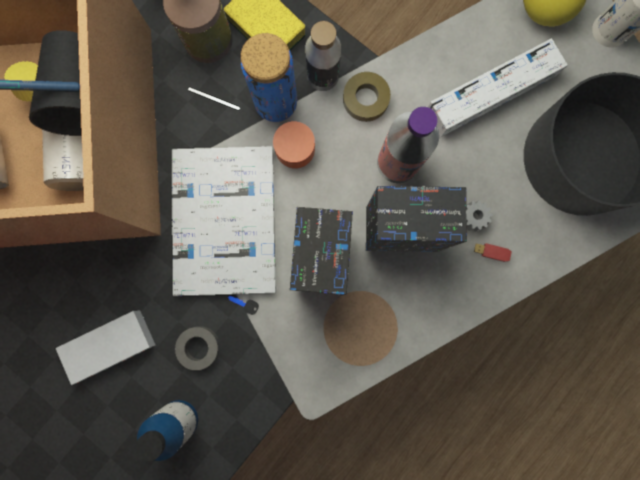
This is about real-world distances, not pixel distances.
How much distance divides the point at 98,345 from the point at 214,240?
8.02 inches

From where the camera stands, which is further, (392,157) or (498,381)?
(498,381)

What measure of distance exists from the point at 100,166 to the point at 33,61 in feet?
1.103

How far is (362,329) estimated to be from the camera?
28.48 inches

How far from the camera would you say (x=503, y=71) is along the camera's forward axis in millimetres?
724

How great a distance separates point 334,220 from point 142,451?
1.094ft

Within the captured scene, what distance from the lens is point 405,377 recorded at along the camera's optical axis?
1342mm

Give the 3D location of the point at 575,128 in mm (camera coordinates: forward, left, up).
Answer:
(750, -360, 157)

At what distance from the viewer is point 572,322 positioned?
1355mm

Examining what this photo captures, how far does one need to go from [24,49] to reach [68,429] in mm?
538

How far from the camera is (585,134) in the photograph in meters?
0.750

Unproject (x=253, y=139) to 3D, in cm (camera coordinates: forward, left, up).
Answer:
(75.4, 9.4, 14.2)

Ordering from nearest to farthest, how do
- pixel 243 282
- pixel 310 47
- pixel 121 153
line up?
1. pixel 121 153
2. pixel 310 47
3. pixel 243 282

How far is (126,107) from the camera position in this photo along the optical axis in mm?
640

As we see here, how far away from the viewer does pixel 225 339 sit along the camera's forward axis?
0.727m

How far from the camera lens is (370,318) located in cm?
72.5

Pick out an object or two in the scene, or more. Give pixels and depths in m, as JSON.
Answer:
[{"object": "bottle", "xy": [323, 56], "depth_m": 0.660}, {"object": "book", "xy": [223, 221], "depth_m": 0.728}]

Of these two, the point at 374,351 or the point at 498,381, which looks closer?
the point at 374,351
